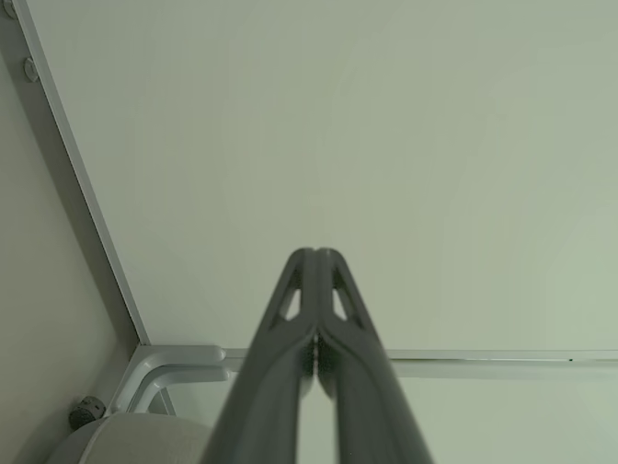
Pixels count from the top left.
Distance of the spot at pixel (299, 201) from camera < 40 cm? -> no
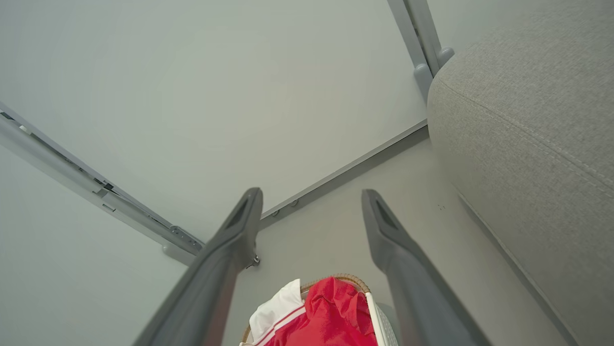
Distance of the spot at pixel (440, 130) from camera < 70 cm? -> yes
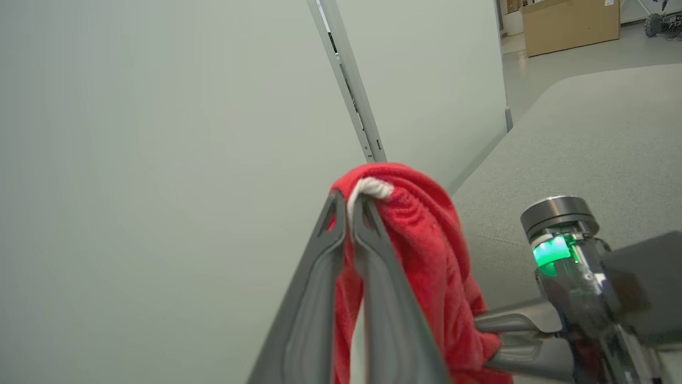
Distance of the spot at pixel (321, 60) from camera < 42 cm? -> no
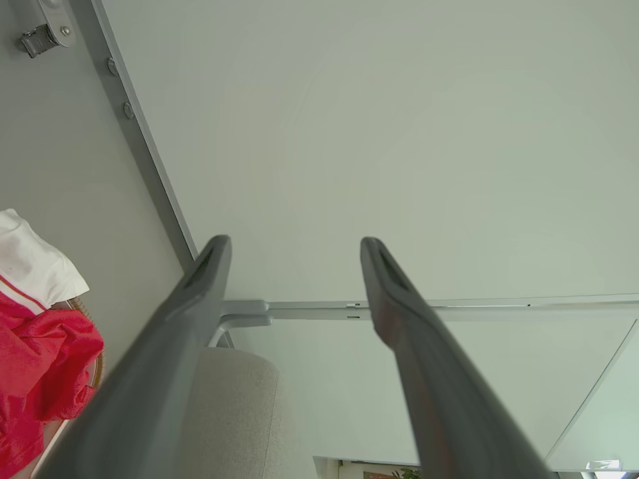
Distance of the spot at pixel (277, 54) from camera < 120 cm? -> yes
